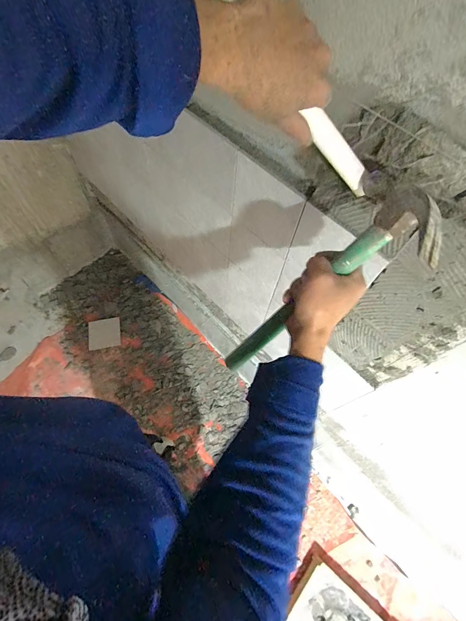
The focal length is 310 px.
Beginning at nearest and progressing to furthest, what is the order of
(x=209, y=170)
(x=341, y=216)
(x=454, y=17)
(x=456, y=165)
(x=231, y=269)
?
(x=454, y=17), (x=456, y=165), (x=341, y=216), (x=209, y=170), (x=231, y=269)

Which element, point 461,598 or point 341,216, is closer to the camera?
point 341,216

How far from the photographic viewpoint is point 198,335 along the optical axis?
154.1cm

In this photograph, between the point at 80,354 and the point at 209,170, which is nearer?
the point at 209,170

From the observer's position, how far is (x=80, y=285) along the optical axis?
1.656 metres

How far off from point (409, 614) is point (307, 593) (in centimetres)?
39.5

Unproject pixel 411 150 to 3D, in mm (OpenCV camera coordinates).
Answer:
(196, -175, 340)

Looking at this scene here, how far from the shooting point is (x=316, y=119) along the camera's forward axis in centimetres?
31.7

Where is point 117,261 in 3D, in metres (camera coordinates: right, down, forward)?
(-0.638, -0.271, 1.720)

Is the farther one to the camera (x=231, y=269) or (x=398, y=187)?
(x=231, y=269)

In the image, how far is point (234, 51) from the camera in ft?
0.729

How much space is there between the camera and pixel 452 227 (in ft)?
1.134

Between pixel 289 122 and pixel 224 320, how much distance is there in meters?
0.904

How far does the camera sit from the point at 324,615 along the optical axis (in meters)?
1.078

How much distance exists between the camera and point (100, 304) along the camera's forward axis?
62.75 inches

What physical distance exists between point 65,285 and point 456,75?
1758 mm

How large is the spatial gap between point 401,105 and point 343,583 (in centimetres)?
147.0

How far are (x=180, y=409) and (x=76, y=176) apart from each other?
108.4 centimetres

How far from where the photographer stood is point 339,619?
1.080 meters

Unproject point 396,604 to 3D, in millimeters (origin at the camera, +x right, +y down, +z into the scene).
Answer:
(597, 1077, 1135)

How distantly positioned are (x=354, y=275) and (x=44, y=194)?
4.535 feet

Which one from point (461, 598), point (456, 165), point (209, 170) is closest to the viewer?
point (456, 165)

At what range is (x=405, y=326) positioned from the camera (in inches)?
19.42
